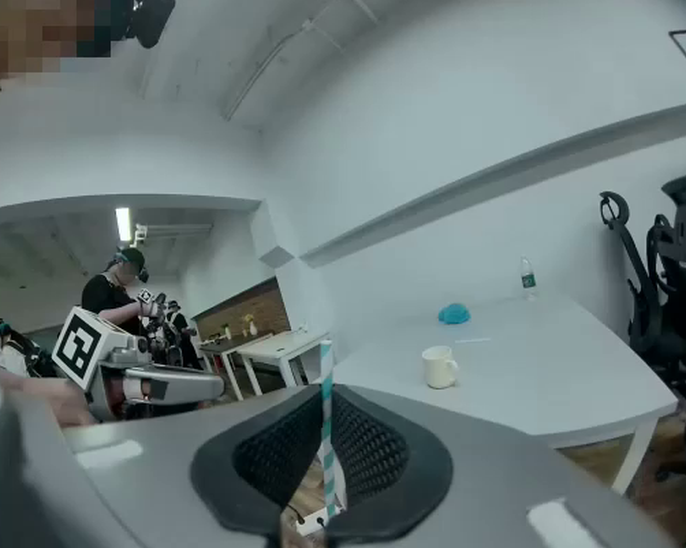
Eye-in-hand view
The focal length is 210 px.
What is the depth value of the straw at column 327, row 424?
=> 9.6 cm
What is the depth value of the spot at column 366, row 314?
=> 175.4 cm
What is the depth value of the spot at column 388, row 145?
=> 130.1 cm
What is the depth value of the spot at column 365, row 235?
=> 166.7 cm
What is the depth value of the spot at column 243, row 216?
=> 260.2 cm
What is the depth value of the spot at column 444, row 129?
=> 107.4 cm
